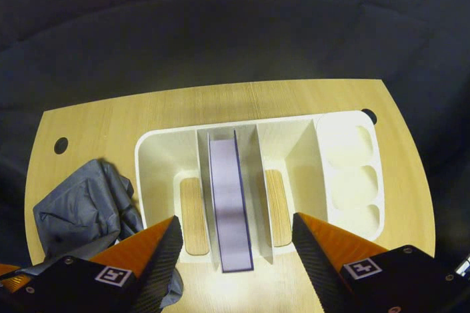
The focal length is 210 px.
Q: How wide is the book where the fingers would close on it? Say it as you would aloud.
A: Three centimetres
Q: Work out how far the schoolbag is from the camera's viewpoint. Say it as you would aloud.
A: Thirty-four centimetres
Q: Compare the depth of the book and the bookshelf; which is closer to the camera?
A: The book
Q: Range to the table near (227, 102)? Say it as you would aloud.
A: Fifty-two centimetres
